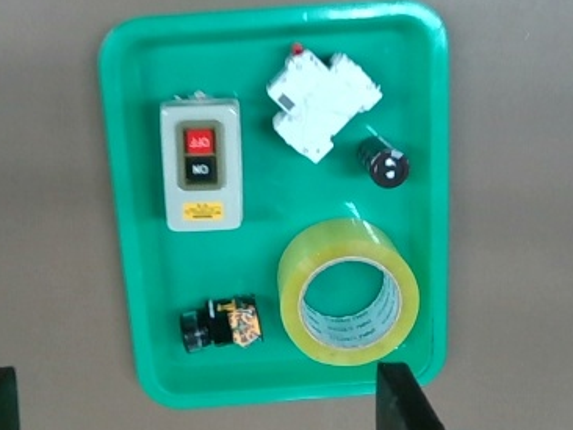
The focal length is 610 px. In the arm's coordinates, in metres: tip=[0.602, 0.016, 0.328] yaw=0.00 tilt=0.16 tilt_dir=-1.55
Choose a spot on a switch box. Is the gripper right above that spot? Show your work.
Switch box: at (199, 129)
Going straight down, the gripper lands at: (222, 136)
Error right in the picture ~ -0.016 m
Error up in the picture ~ 0.007 m
Picture right, in the arm's axes = (cos(yaw), sin(yaw)) = (cos(0.00), sin(0.00)) = (1.000, 0.000)
Picture up, in the arm's axes = (-sin(yaw), cos(yaw)) = (0.000, 1.000)
Move = error right * picture right + error up * picture up = -0.016 * (1.000, 0.000) + 0.007 * (0.000, 1.000) = (-0.016, 0.007) m
Goal = tip + move = (0.602, 0.016) + (-0.016, 0.007) = (0.586, 0.023) m
Length of the move = sqrt((-0.016)**2 + 0.007**2) = 0.017 m
Lined up (within 0.02 m)? 0.017 < 0.02, so yes
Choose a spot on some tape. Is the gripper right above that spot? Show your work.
Tape: at (360, 336)
Going straight down, the gripper lands at: (222, 136)
Error right in the picture ~ 0.109 m
Error up in the picture ~ -0.176 m
Picture right, in the arm's axes = (cos(yaw), sin(yaw)) = (cos(0.00), sin(0.00)) = (1.000, 0.000)
Picture up, in the arm's axes = (-sin(yaw), cos(yaw)) = (0.000, 1.000)
Move = error right * picture right + error up * picture up = 0.109 * (1.000, 0.000) + (-0.176) * (0.000, 1.000) = (0.109, -0.176) m
Goal = tip + move = (0.602, 0.016) + (0.109, -0.176) = (0.711, -0.160) m
Length of the move = sqrt(0.109**2 + (-0.176)**2) = 0.207 m
Lined up (within 0.02 m)? 0.207 >= 0.02, so no
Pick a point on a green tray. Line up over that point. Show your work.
Green tray: at (158, 58)
Going straight down, the gripper lands at: (222, 136)
Error right in the picture ~ -0.049 m
Error up in the picture ~ 0.053 m
Picture right, in the arm's axes = (cos(yaw), sin(yaw)) = (cos(0.00), sin(0.00)) = (1.000, 0.000)
Picture up, in the arm's axes = (-sin(yaw), cos(yaw)) = (0.000, 1.000)
Move = error right * picture right + error up * picture up = -0.049 * (1.000, 0.000) + 0.053 * (0.000, 1.000) = (-0.049, 0.053) m
Goal = tip + move = (0.602, 0.016) + (-0.049, 0.053) = (0.553, 0.069) m
Length of the move = sqrt((-0.049)**2 + 0.053**2) = 0.072 m
Lined up before the move (within 0.02 m)? 0.072 >= 0.02, so no
